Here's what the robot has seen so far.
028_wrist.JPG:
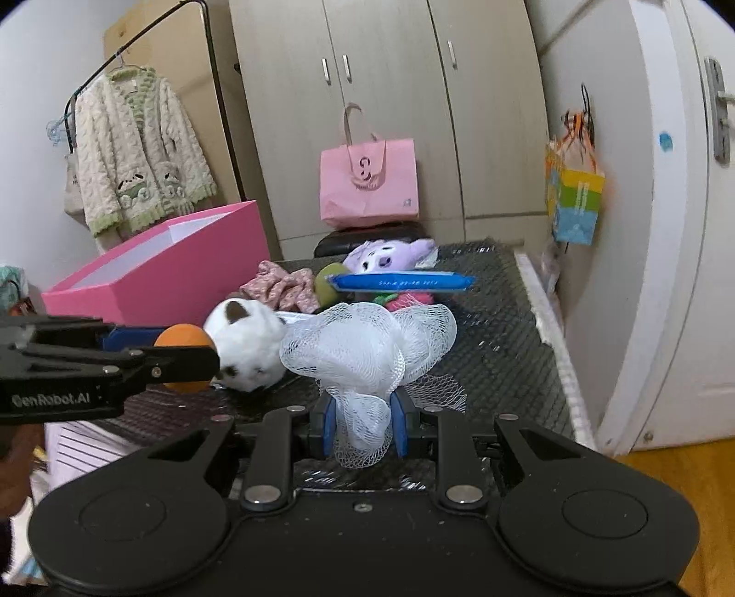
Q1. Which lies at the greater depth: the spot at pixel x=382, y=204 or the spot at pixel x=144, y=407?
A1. the spot at pixel x=382, y=204

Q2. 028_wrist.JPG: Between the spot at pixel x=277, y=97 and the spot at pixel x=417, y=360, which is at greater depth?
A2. the spot at pixel x=277, y=97

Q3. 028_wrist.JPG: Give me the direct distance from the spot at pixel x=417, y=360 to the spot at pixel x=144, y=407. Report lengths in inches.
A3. 10.3 inches

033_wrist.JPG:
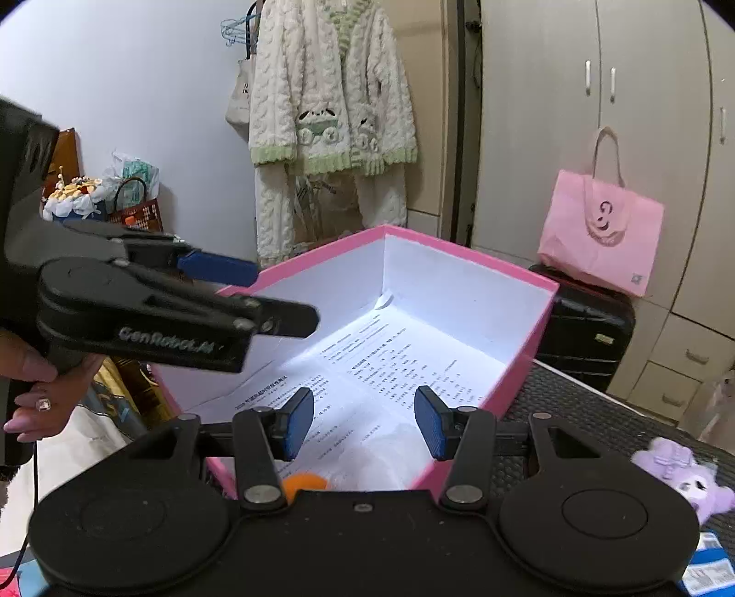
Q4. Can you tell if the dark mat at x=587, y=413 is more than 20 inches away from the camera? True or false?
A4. false

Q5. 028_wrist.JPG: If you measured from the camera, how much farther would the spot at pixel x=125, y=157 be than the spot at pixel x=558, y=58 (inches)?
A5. 6.9 inches

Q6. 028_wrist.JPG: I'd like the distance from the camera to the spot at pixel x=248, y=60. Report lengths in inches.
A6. 36.4 inches

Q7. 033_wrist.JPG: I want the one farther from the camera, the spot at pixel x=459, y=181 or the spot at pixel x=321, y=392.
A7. the spot at pixel x=459, y=181

